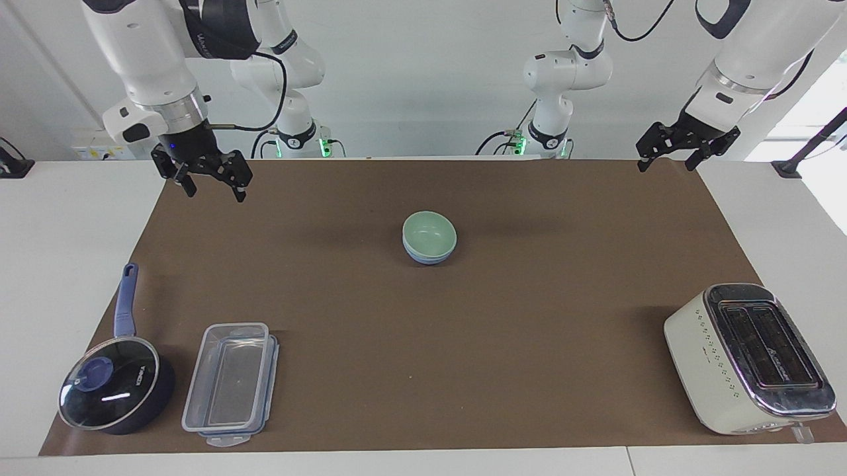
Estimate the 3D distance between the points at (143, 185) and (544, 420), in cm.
121.9
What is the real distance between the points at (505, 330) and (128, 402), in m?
0.78
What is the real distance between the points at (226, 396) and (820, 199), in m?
1.67
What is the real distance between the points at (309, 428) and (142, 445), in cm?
31.5
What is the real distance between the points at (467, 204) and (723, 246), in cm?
68.9
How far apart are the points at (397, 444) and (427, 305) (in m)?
0.31
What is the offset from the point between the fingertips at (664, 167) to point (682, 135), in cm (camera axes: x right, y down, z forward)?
-2.2, -3.7, -8.8
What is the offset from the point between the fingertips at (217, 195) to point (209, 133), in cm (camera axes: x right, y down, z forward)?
4.4, -8.4, -11.1
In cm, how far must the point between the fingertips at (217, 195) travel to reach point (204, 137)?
15.0
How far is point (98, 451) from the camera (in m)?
0.77
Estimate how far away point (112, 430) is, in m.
0.76
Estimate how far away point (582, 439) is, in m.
0.80
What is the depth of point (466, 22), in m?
1.53
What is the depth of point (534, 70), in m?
1.12
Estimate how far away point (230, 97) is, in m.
1.75
